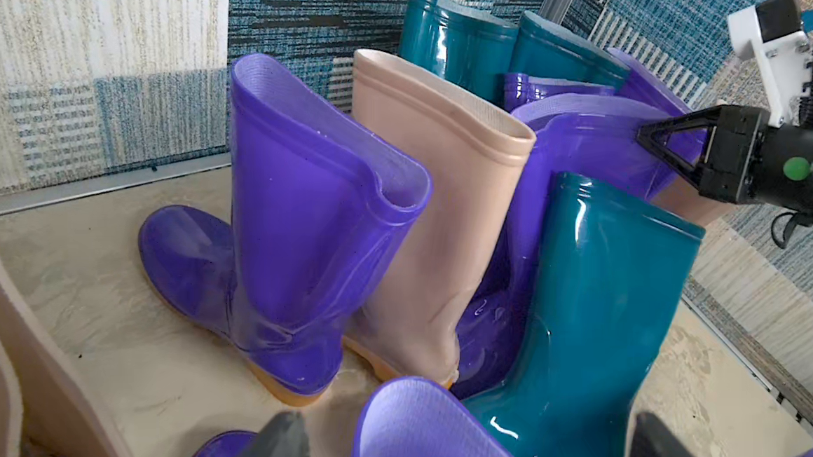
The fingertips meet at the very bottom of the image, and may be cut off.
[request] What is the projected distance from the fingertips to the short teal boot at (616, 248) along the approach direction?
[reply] 10.1 in.
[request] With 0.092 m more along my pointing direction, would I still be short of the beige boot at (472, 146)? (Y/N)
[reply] Y.
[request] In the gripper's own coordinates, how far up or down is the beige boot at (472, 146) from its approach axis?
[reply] 1.6 in down.
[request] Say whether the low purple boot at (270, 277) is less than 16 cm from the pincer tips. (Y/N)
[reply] N.
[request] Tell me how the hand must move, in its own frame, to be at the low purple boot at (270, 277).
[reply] 5.7 in to the left, 5.1 in down, 8.2 in forward.
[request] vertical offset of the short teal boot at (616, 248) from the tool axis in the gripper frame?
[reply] 5.5 in down.
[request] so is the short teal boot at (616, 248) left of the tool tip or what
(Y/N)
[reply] N.
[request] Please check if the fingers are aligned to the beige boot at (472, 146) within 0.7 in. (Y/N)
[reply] N.
